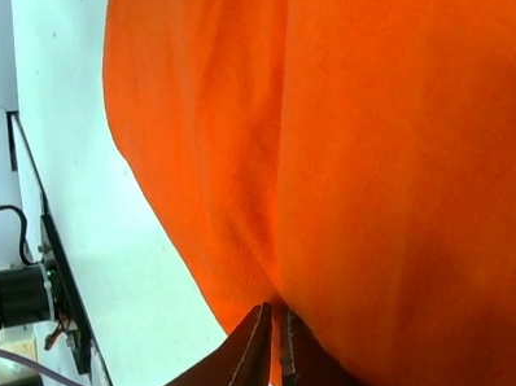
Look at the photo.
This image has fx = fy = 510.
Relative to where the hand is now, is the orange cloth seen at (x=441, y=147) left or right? right
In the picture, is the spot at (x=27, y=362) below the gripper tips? yes
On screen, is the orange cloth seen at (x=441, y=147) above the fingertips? yes
